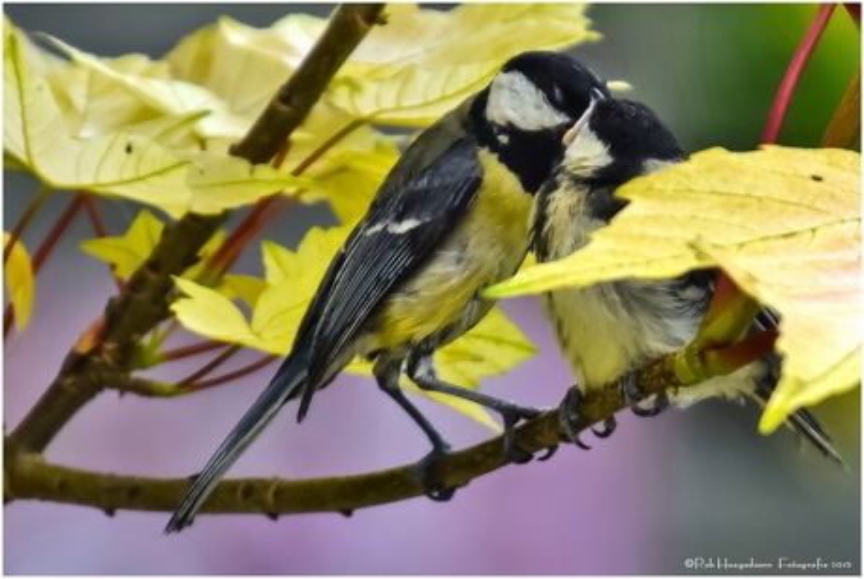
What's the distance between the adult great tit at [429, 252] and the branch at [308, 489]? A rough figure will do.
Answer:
The distance separating the adult great tit at [429, 252] and the branch at [308, 489] is roughly 9 centimeters.
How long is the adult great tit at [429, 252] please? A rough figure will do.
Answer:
The longest visible dimension of the adult great tit at [429, 252] is 14 centimeters.
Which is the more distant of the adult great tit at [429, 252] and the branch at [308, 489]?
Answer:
Given the adult great tit at [429, 252] and the branch at [308, 489], the farther one from the lens is the adult great tit.
